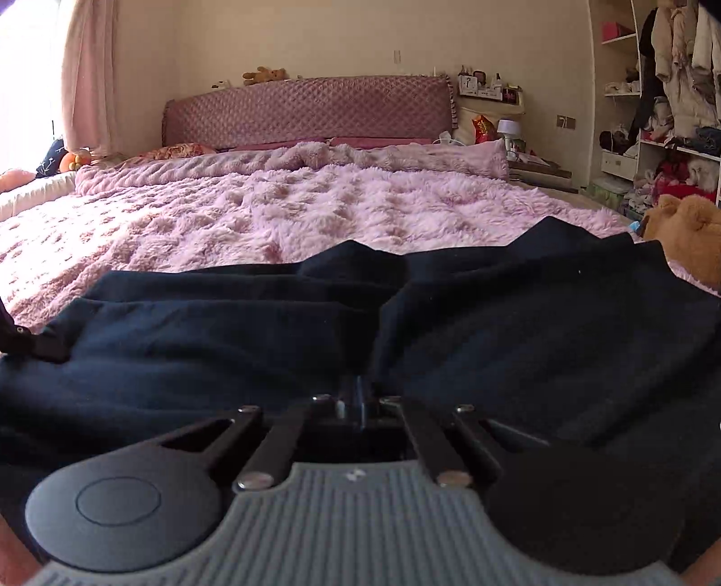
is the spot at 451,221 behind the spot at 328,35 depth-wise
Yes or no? No.
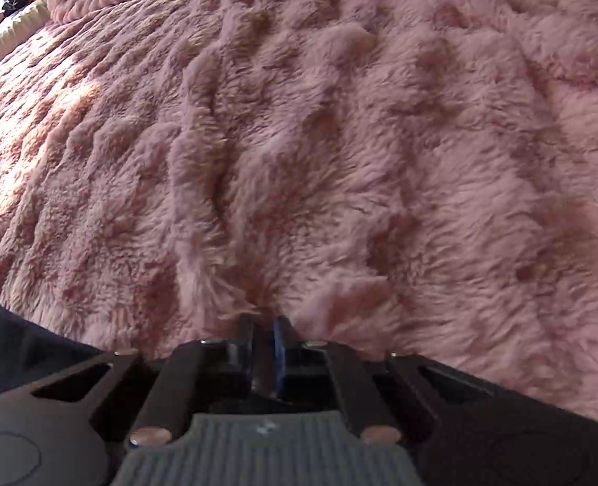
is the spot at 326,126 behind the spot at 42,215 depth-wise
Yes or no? No.
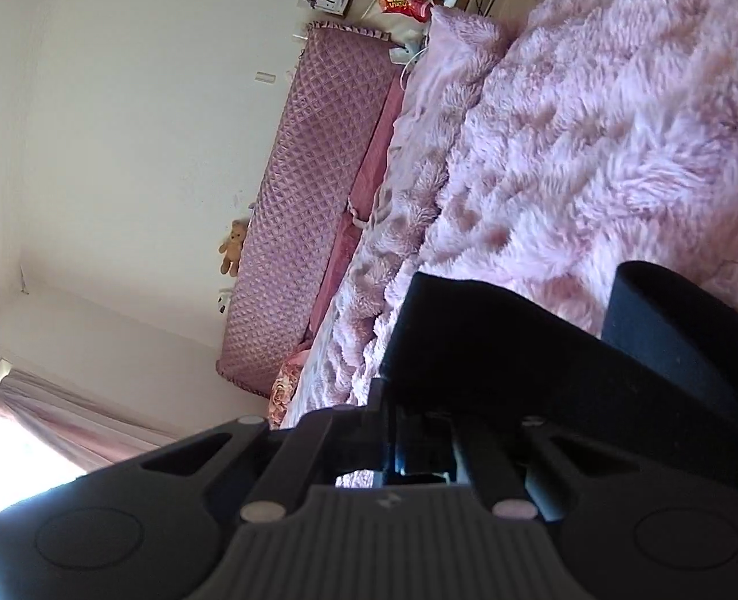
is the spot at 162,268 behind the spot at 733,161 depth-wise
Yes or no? Yes.
